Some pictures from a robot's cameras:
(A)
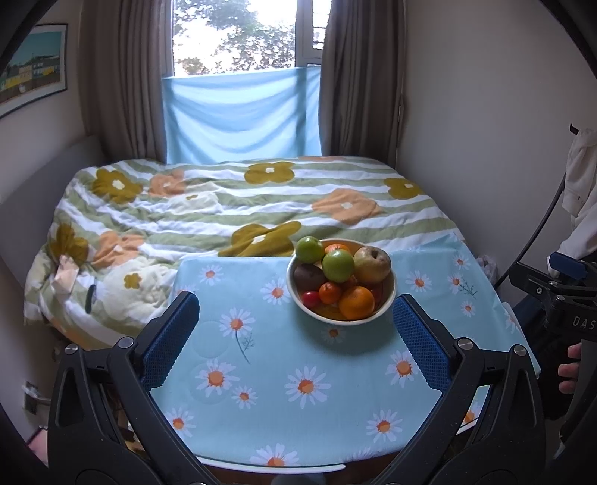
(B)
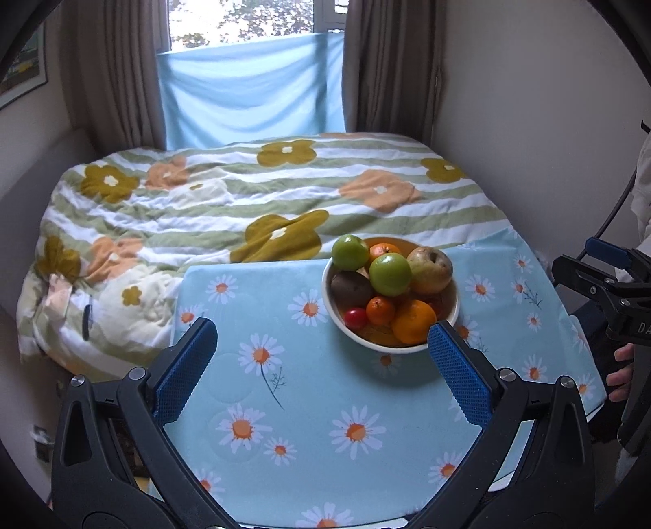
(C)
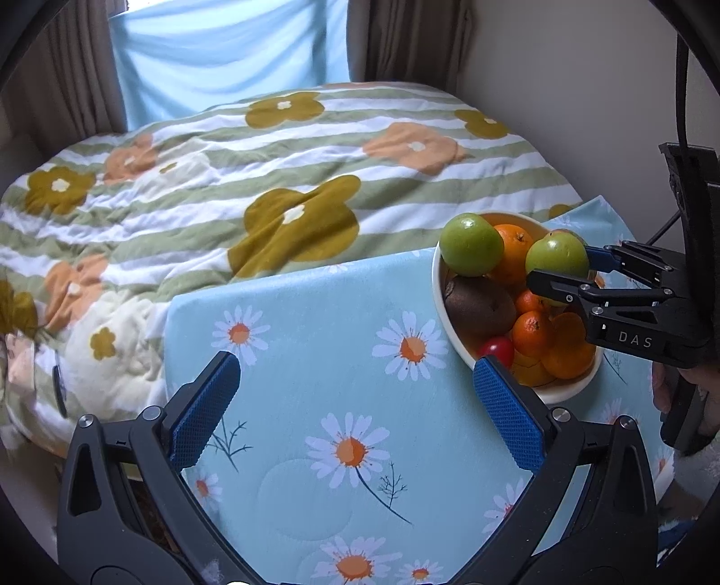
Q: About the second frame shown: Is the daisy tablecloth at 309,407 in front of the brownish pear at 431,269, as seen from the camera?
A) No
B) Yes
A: B) Yes
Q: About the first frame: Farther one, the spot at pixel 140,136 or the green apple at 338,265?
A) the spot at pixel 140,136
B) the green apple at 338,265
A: A) the spot at pixel 140,136
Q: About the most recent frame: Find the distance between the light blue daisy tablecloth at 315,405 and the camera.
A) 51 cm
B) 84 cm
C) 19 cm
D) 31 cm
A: C) 19 cm
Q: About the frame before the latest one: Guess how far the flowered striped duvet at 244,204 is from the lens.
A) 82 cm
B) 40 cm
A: A) 82 cm
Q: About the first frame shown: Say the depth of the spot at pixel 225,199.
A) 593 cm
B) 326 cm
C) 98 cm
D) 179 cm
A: C) 98 cm
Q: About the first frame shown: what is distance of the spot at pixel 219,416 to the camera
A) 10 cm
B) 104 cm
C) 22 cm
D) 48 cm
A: C) 22 cm
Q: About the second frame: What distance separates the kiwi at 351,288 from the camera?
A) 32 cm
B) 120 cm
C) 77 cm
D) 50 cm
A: A) 32 cm
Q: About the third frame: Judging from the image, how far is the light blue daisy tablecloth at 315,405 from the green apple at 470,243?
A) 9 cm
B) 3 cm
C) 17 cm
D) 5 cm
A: C) 17 cm
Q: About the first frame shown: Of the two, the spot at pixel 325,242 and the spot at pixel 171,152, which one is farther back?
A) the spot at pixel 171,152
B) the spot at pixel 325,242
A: A) the spot at pixel 171,152
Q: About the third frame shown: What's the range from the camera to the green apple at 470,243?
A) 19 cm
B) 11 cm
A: A) 19 cm
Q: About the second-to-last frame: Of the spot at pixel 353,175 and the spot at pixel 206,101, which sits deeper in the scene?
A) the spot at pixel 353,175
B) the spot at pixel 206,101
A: B) the spot at pixel 206,101
